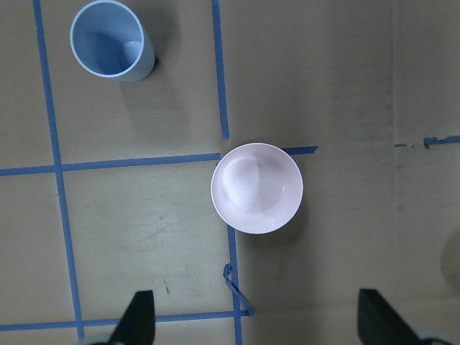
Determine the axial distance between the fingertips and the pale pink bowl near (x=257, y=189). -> around 31.4 cm
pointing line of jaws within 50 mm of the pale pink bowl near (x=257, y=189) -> yep
